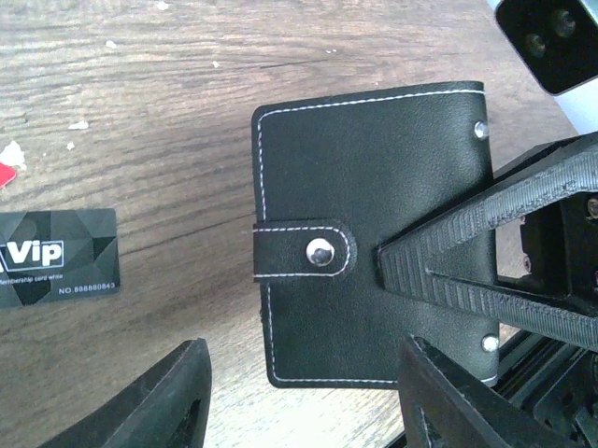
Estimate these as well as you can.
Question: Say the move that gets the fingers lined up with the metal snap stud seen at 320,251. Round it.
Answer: 0.01 m right, 0.01 m up

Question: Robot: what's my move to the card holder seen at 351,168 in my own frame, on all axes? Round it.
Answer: 0.02 m right, 0.04 m up, 0.05 m forward

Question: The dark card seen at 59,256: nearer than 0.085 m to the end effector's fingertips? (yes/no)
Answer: no

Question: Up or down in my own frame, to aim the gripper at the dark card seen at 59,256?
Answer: down

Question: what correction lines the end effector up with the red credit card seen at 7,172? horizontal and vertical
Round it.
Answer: 0.17 m left, 0.01 m up

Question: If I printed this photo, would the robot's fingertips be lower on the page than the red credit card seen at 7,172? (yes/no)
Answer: yes

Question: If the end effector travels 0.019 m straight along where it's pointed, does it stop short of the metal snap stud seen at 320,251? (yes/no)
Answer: yes

